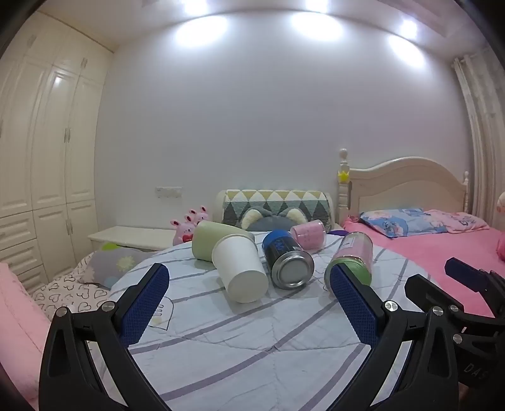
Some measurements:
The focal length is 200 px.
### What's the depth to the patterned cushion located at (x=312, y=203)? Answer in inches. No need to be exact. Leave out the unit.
45

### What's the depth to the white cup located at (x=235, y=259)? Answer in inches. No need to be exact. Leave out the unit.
10

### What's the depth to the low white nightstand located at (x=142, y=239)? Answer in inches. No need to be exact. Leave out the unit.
49

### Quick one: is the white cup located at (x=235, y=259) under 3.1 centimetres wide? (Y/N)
N

